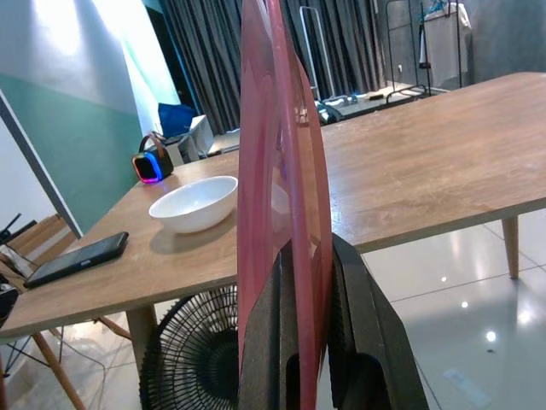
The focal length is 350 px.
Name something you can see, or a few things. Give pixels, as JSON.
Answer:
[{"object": "plate", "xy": [281, 153]}]

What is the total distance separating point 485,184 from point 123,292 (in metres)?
0.457

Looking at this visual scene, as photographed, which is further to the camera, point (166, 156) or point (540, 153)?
point (166, 156)

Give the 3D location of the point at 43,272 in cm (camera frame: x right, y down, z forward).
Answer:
(-34.3, 10.8, 51.5)

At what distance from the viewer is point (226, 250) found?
1.460 ft

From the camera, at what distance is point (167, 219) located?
51.3 centimetres

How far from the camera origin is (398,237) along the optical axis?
14.69 inches

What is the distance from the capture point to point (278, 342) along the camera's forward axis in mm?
68

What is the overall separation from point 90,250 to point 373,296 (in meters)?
0.566

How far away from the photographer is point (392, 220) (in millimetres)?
397

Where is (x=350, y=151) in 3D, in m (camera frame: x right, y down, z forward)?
(0.156, -0.098, 0.688)

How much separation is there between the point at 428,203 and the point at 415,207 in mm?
16

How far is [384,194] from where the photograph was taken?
1.524ft

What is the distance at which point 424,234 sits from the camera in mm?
371

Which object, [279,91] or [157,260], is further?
[157,260]

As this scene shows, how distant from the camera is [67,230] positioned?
1.083 meters

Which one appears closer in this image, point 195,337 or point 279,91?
point 279,91

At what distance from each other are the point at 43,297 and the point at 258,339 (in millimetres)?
520
